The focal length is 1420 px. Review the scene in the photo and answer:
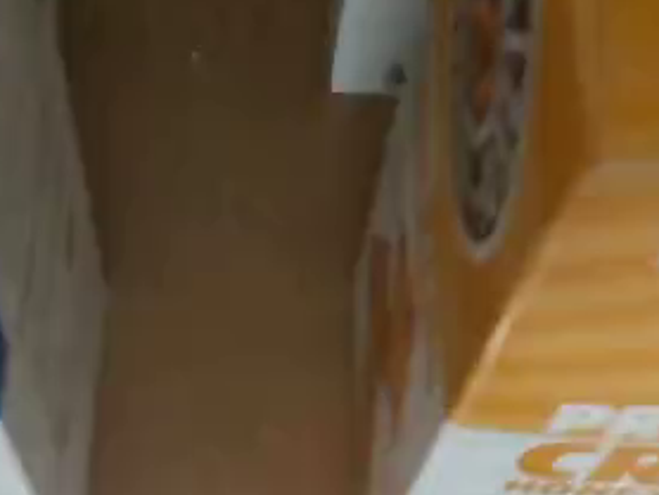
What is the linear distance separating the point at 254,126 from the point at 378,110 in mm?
32

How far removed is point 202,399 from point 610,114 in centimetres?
22.1

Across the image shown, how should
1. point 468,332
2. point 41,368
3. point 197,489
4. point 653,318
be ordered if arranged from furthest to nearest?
point 197,489 → point 41,368 → point 468,332 → point 653,318

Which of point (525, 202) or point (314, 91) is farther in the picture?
point (314, 91)

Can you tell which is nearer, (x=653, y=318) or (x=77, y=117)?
(x=653, y=318)

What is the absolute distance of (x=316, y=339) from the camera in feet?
1.114

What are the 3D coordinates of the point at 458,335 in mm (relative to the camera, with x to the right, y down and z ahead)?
(17, 11, 183)

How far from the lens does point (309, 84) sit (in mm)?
367

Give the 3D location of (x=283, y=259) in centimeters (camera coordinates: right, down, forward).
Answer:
(-1.1, 0.3, 34.7)

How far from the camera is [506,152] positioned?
0.503 ft

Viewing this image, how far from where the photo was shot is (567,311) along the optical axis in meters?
0.154

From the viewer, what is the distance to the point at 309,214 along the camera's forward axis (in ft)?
1.157

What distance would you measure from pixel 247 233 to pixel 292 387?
0.041 meters

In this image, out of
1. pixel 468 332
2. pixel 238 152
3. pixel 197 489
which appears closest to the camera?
pixel 468 332

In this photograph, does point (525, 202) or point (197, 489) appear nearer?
point (525, 202)

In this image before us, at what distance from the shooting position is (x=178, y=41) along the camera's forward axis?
369 mm

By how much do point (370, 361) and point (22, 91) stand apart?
117mm

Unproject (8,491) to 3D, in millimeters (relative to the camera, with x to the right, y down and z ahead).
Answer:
(-51, 39, 225)

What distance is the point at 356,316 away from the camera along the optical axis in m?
0.328

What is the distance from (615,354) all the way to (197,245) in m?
0.193

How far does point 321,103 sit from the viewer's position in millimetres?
365

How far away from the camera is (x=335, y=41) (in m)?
0.347

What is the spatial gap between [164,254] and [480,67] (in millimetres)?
185
